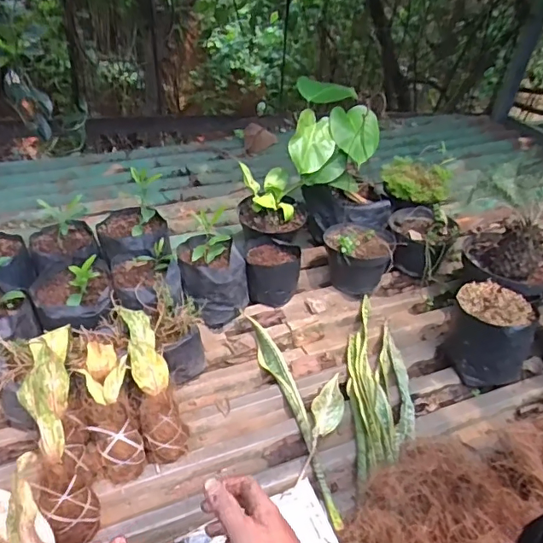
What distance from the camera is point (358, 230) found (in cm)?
129.5

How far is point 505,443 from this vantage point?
0.84 m

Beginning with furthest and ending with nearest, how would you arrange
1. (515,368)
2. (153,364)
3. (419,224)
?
(419,224)
(515,368)
(153,364)

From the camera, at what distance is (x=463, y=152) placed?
6.391 ft

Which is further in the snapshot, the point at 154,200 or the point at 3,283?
the point at 154,200

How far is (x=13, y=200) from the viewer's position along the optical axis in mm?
1523

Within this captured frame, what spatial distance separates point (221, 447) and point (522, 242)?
2.469 feet

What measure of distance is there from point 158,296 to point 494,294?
2.203 feet

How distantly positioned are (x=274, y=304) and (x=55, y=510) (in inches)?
25.25

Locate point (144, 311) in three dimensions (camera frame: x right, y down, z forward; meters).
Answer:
(-0.252, 0.079, 1.024)

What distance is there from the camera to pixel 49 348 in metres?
0.83

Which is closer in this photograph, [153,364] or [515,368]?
[153,364]

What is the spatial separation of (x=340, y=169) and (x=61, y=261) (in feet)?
2.19

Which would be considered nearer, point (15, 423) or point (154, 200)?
point (15, 423)

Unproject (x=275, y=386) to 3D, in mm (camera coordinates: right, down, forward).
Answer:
(8, 231, 1036)

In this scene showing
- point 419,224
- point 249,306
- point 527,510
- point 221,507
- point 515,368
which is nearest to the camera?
point 221,507

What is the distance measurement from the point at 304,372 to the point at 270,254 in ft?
0.98

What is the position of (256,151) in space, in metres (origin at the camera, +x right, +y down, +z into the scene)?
(-0.054, -0.430, 1.846)

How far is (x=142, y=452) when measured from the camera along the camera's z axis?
0.87 m

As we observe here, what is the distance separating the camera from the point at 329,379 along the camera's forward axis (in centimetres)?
103.5

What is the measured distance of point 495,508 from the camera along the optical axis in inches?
28.38

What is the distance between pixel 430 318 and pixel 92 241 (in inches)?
31.07

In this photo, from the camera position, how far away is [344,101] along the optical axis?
4.100ft
